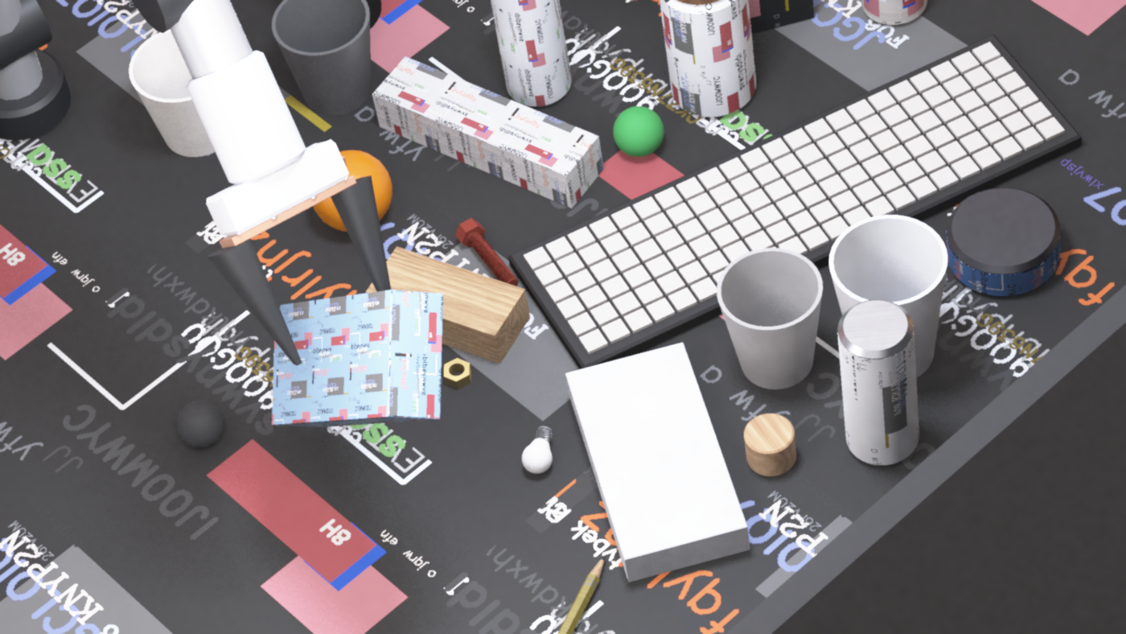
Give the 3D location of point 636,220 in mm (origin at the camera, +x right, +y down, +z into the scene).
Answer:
(57, -75, 2598)

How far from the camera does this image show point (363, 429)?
252.2cm

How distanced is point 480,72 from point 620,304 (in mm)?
291

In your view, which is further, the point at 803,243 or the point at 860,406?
the point at 803,243

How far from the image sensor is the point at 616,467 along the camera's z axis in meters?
2.436

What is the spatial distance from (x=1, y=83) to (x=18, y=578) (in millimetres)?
454

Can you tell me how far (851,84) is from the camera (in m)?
2.685

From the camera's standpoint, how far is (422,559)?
2441 mm

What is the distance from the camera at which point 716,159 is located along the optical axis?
8.697 feet

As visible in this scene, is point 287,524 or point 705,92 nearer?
point 287,524

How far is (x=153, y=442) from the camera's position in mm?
2536

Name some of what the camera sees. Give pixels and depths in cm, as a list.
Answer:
- box [489, 132]: 264.1 cm

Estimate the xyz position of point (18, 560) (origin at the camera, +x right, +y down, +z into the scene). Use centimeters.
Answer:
(-40.0, 17.9, 248.1)

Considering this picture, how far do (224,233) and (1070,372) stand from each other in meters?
0.590

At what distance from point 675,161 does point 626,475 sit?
1.078 ft

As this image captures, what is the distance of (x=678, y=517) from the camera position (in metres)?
2.402

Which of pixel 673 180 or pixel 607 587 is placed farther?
pixel 673 180

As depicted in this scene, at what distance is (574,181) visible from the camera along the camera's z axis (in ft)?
8.598
